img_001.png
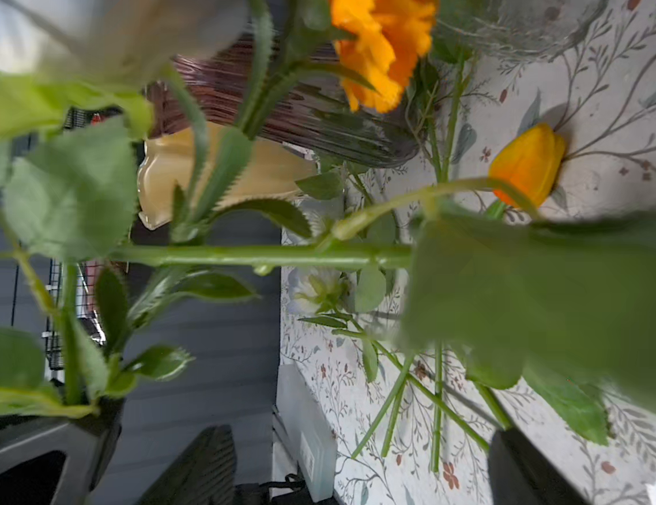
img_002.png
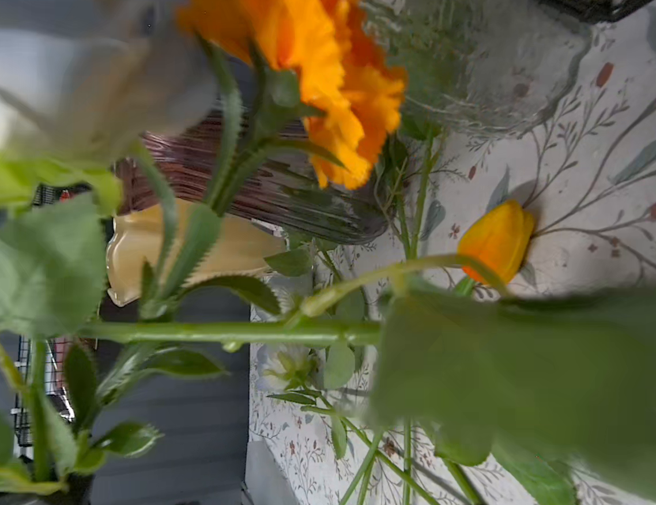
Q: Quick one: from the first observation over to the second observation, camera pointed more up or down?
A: up
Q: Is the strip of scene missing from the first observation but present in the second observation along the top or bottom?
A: top
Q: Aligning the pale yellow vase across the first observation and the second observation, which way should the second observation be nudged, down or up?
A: up
